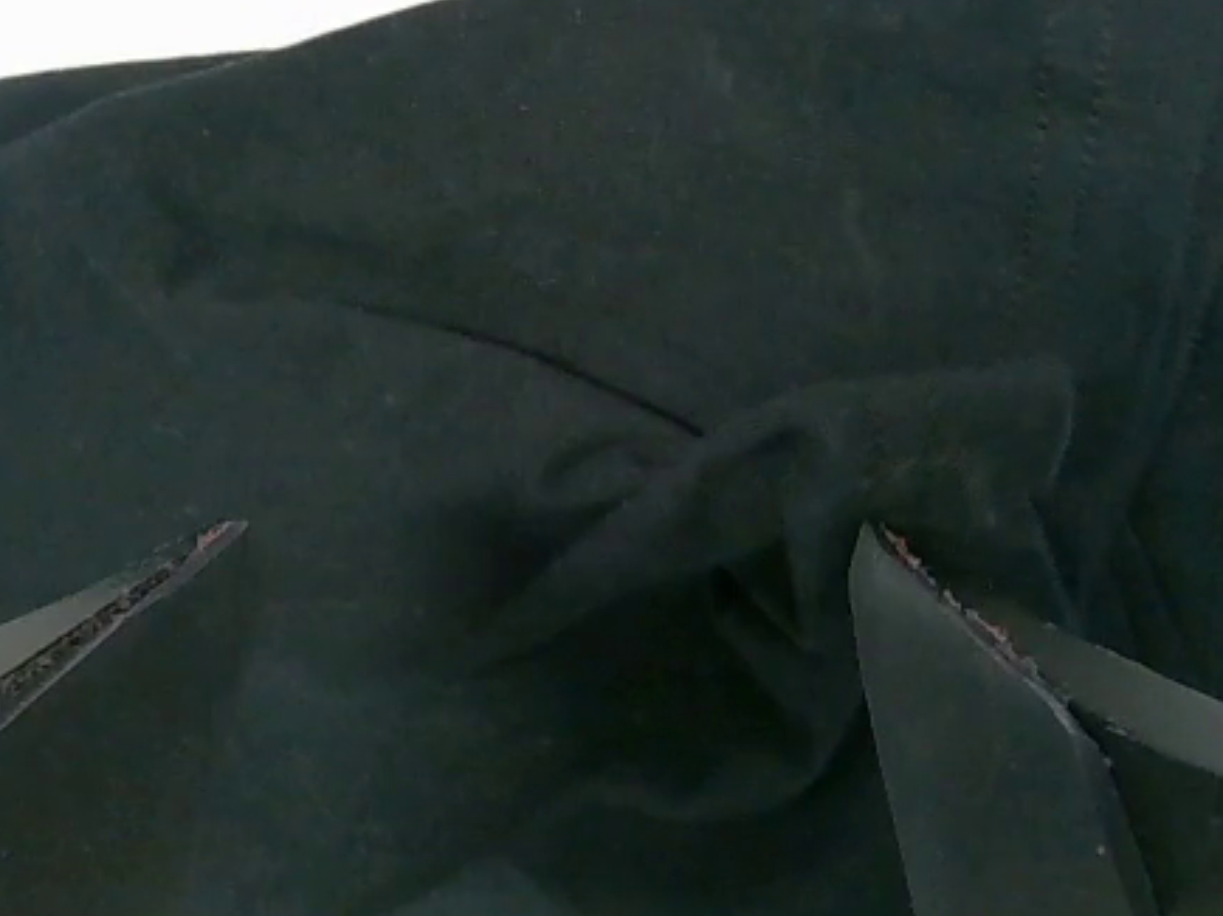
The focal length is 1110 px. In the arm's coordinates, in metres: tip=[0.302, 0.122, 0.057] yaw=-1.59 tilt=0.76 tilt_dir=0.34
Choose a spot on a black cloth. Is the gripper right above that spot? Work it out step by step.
Black cloth: pixel (559, 297)
Going straight down, the gripper lands at: (607, 509)
Gap right in the picture ≈ -0.009 m
Gap up in the picture ≈ 0.032 m
Picture right, in the arm's axes = (cos(yaw), sin(yaw)) = (cos(-1.59), sin(-1.59)) = (-0.019, -1.000)
Picture up, in the arm's axes = (-sin(yaw), cos(yaw)) = (1.000, -0.019)
Move = gap right × picture right + gap up × picture up = -0.009 × (-0.019, -1.000) + 0.032 × (1.000, -0.019) = (0.032, 0.008) m
Goal = tip + move = (0.302, 0.122) + (0.032, 0.008) = (0.334, 0.130) m
Distance to move = √(0.032² + 0.008²) = 0.033 m
Lined up (within 0.02 m)? 0.033 ≥ 0.02, so no
